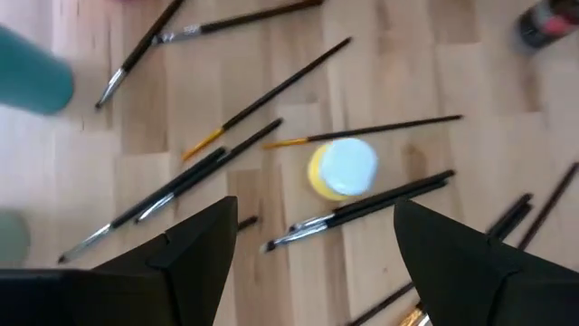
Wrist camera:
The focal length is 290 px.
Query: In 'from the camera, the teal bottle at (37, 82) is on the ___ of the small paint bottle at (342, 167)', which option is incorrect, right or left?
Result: Right.
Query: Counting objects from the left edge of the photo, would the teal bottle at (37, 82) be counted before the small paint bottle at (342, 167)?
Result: Yes.
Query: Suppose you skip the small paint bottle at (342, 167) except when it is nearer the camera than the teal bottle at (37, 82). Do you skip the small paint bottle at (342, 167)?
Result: No.
